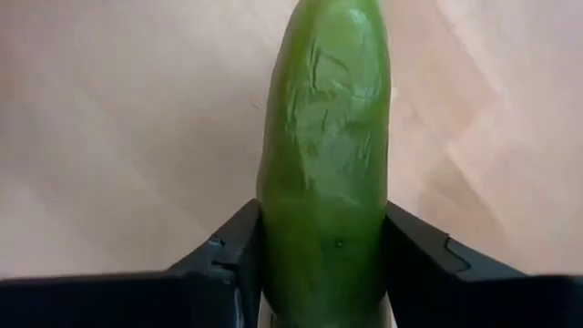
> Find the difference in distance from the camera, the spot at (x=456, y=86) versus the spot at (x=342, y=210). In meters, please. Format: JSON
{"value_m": 0.101}
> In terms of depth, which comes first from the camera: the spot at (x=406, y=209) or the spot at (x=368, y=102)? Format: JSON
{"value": "spot at (x=368, y=102)"}
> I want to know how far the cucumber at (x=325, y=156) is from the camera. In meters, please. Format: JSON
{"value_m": 0.082}
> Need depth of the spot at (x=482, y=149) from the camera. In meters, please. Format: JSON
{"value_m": 0.197}
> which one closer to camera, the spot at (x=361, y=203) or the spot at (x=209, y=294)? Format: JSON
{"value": "spot at (x=209, y=294)"}
